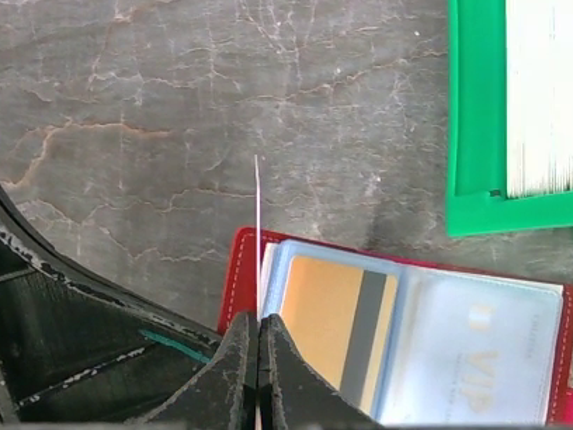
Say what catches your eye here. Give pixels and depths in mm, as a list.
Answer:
- green plastic bin [468,79]: 220 mm
- tan card [325,318]: 217 mm

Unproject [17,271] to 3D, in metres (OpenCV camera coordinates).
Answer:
(-0.083, 0.017, 0.164)

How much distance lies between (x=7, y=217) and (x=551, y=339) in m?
0.212

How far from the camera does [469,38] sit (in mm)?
221

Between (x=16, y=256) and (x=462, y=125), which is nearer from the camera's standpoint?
(x=16, y=256)

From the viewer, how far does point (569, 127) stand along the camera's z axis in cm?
18.9

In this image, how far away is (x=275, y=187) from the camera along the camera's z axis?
27.5 cm

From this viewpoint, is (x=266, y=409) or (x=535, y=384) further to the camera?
(x=535, y=384)

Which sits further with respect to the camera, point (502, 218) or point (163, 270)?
point (163, 270)

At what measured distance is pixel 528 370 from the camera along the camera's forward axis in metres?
0.227

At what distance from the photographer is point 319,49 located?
0.917ft

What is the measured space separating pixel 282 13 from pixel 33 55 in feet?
0.508

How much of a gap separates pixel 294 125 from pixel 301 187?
3.1 cm

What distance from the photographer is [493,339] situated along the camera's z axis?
9.19 inches

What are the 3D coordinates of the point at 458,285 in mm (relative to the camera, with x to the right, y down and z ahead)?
(76, 31, 243)

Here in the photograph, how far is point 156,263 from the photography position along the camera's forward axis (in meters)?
0.287

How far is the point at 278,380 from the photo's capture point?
9.6 centimetres

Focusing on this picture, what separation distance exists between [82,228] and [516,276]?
22.3 cm
